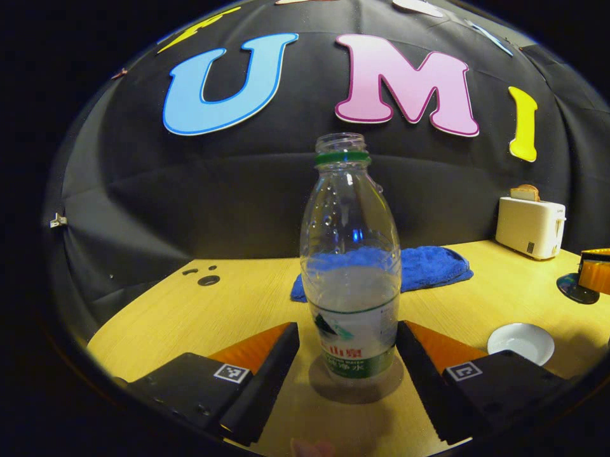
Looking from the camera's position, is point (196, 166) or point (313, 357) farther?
point (196, 166)

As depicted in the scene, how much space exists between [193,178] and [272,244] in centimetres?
24.9

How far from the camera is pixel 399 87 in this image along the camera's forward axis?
283 millimetres

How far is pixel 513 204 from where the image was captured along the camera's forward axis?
324 mm

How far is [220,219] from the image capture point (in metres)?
0.434

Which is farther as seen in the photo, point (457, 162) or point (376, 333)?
point (457, 162)

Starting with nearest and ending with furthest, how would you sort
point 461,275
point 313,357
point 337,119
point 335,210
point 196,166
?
point 335,210 → point 313,357 → point 461,275 → point 337,119 → point 196,166

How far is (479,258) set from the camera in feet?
1.105

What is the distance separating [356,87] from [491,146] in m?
0.370

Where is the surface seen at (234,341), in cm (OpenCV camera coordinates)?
(-10.1, 16.1, 21.8)

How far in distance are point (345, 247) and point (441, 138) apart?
0.417 metres

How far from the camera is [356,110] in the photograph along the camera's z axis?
1.030 feet

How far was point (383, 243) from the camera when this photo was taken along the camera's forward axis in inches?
3.63

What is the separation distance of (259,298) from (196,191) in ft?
0.939

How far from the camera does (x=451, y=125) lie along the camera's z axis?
0.303 metres

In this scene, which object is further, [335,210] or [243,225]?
[243,225]

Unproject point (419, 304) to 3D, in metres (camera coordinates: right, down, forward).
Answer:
(0.153, 0.121, 0.234)

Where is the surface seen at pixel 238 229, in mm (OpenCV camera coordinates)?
(-150, 2, 446)

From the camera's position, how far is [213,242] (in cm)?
46.8

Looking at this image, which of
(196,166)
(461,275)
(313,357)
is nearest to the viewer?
(313,357)

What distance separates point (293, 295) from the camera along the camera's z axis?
1.015ft

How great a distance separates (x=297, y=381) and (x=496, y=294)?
1.053 ft

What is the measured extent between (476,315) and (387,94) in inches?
17.97
